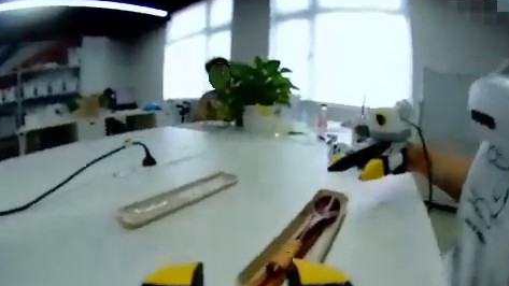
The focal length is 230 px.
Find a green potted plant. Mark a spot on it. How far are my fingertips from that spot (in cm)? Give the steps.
Where the fingertips would meet: at (241, 251), depth ~ 12.4 cm
Green potted plant: at (258, 83), depth ~ 100.9 cm
Ahead = object depth - fingertip depth = 100.9 - 12.4 = 88.5 cm
Right of the fingertips ~ 6.1 cm
Down from the fingertips ~ -43.1 cm
Distance = sqrt(ahead**2 + right**2 + down**2) = sqrt(88.5**2 + 6.1**2 + (-43.1)**2) = 98.6 cm
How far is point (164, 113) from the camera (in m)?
3.096
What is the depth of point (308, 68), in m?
2.425
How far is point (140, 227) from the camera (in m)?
0.266
